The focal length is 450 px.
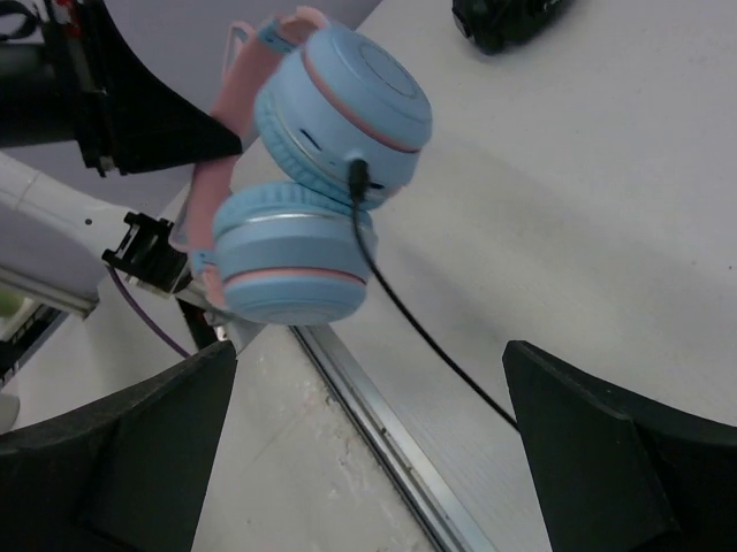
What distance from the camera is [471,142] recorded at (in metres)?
0.519

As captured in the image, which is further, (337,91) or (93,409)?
(337,91)

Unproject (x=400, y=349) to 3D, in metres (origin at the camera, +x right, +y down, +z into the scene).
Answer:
(0.026, 0.070, 0.455)

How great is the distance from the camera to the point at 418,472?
39.4 cm

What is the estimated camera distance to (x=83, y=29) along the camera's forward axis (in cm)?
25.1

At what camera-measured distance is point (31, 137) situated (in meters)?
0.264

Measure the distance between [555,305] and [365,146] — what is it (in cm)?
27.2

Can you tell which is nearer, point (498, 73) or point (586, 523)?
point (586, 523)

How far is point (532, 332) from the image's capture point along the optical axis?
1.292 ft

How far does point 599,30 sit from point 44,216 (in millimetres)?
621

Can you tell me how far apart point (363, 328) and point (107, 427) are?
41.1cm

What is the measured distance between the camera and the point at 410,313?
1.522 feet

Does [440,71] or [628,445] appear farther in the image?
[440,71]

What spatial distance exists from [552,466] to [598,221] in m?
0.347

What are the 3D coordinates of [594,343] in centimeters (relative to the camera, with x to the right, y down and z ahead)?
(17.9, 5.2, 36.4)

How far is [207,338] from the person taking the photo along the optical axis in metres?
0.605

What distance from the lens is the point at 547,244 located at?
42.0 centimetres

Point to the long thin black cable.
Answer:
[397, 301]
